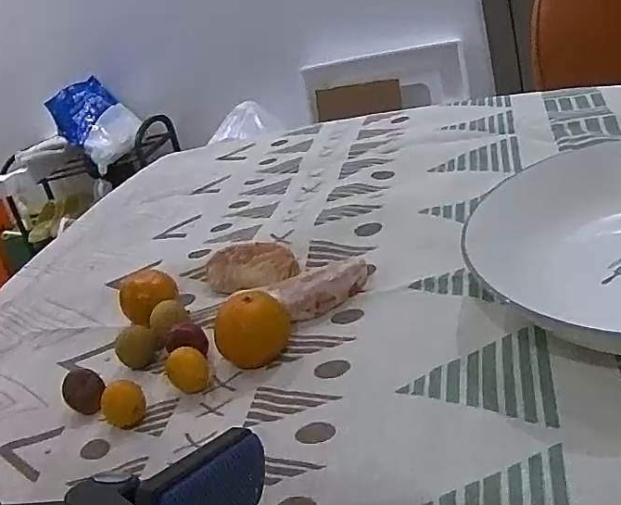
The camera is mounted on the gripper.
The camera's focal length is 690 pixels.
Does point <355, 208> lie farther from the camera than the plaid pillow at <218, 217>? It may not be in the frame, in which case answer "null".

null

Where in the image do you see a large orange, and how far from the camera (in cm)? It may not be in the frame, in which case answer "null".

<249, 329>, 35.9 centimeters

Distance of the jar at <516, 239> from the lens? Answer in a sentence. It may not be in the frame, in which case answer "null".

null

